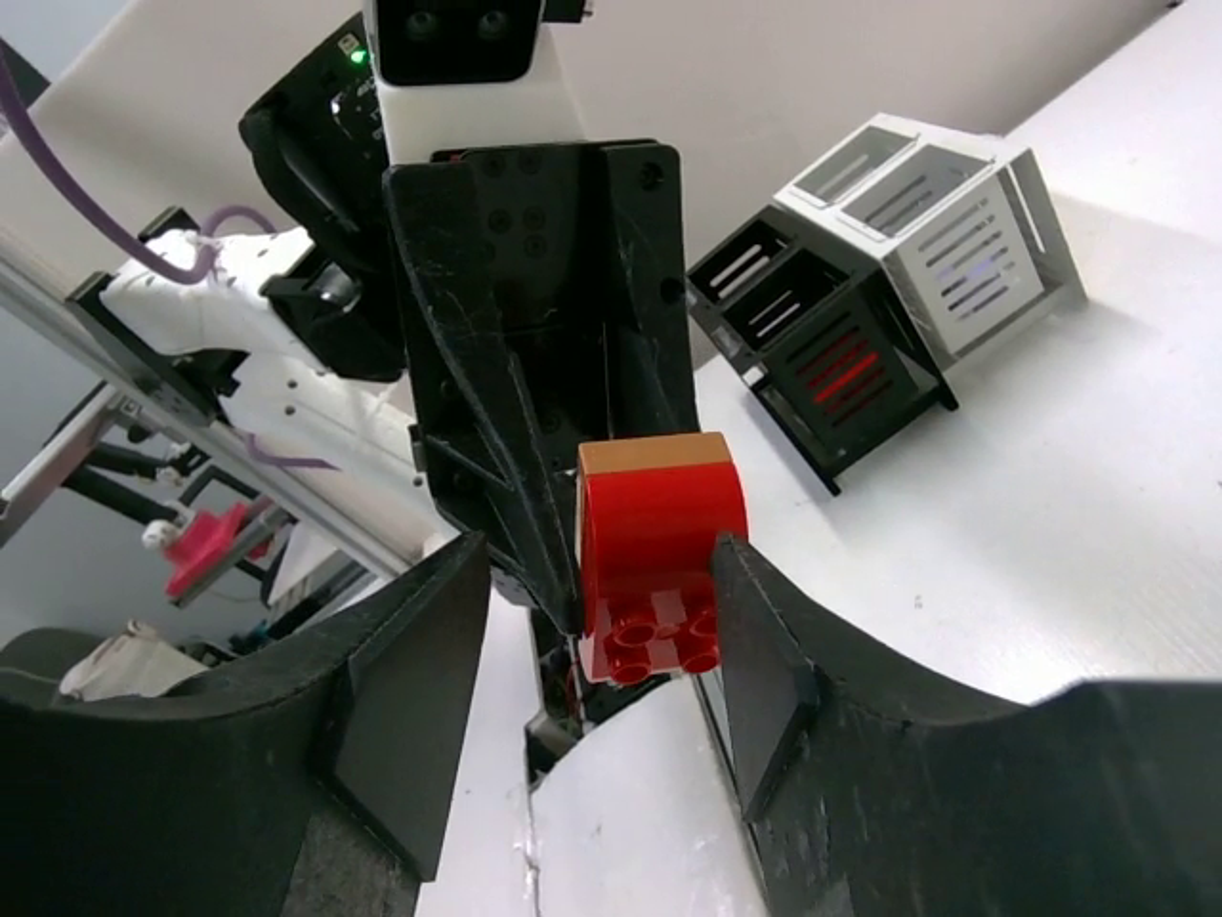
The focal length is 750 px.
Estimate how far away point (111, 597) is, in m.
2.332
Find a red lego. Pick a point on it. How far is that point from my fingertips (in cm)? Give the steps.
Where the fingertips would meet: pixel (598, 549), depth: about 14.9 cm
Red lego: pixel (659, 554), depth: about 14.8 cm
Ahead = object depth - fingertip depth = 14.8 - 14.9 = -0.1 cm
Right of the fingertips: about 1.2 cm
Down from the fingertips: about 0.1 cm
Straight-line distance = sqrt(ahead^2 + right^2 + down^2) = sqrt((-0.1)^2 + 1.2^2 + 0.1^2) = 1.2 cm
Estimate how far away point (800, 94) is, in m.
0.714
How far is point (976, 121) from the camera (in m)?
0.751
